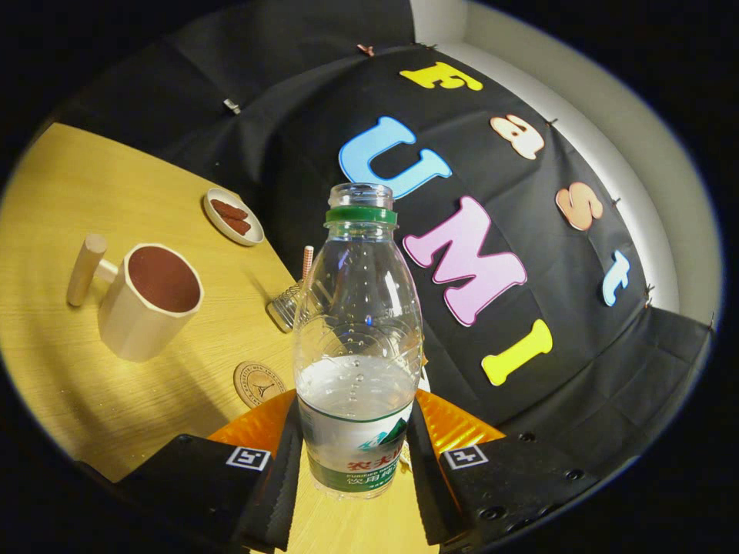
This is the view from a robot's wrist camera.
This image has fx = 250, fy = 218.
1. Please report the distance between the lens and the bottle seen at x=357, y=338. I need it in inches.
Approximately 4 inches.
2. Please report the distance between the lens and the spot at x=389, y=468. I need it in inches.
Approximately 4 inches.
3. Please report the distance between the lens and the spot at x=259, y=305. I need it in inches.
Approximately 18 inches.
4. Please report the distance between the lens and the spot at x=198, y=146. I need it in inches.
Approximately 28 inches.
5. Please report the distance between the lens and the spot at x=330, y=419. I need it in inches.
Approximately 3 inches.
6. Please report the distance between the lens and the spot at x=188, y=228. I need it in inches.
Approximately 16 inches.
